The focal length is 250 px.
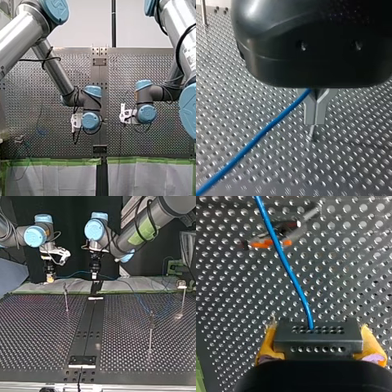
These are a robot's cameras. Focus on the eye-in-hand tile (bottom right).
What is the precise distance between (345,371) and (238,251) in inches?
12.97

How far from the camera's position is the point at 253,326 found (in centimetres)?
43.8

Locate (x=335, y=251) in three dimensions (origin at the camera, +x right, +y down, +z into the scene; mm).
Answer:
(56, -57, 333)

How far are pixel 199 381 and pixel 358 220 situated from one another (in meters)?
0.478

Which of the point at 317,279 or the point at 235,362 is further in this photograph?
the point at 235,362

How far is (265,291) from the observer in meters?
0.396

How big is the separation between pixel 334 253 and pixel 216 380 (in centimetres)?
38.4

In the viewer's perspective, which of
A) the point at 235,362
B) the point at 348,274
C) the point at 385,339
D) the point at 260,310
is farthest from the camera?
the point at 235,362

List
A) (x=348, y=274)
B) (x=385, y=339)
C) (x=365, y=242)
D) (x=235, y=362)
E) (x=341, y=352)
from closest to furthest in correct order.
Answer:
(x=341, y=352), (x=365, y=242), (x=348, y=274), (x=385, y=339), (x=235, y=362)

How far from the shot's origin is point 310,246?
341 mm

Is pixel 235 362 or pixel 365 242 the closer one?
pixel 365 242

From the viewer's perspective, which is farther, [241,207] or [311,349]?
[241,207]

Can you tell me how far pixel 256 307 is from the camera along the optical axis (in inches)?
16.49

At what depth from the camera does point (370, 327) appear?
36.9cm

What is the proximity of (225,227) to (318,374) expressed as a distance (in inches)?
13.00

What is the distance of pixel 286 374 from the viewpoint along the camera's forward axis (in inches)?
3.15

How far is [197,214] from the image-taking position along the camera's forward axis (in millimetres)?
372

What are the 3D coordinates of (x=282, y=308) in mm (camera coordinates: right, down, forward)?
(-18, 23, 401)

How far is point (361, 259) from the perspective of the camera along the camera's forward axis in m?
0.327

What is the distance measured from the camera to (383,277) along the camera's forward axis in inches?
13.02

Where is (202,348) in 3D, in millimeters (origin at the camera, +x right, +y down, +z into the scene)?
(-180, 108, 504)

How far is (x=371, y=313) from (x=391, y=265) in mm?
80

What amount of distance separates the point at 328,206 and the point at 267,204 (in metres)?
0.082
